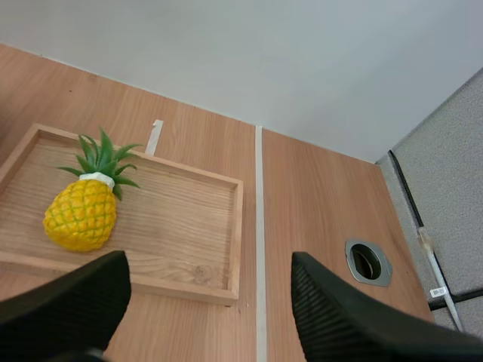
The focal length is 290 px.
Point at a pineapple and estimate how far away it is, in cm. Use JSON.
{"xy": [79, 220], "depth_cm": 25.0}
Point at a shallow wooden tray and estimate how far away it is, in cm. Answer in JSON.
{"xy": [178, 226], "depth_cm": 34.4}
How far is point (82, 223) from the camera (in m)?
0.251
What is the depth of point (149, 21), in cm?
38.3
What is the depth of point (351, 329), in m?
0.065
